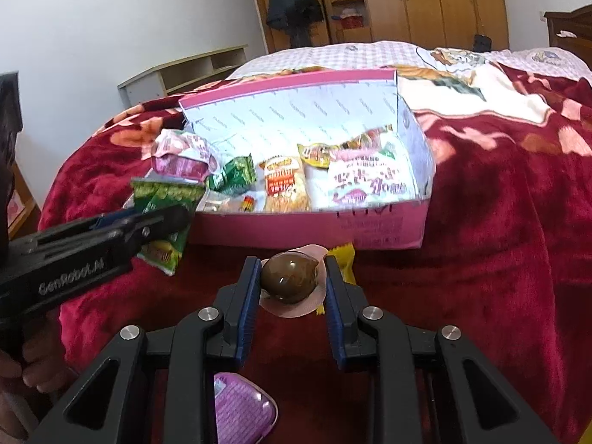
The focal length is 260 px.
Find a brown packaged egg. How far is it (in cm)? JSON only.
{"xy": [290, 274], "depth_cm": 11.1}
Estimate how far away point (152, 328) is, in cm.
17.4
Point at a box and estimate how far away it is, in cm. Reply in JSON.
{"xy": [335, 104], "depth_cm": 28.3}
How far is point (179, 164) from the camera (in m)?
0.249
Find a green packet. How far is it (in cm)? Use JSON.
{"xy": [235, 177], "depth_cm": 25.8}
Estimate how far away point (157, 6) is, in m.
1.460
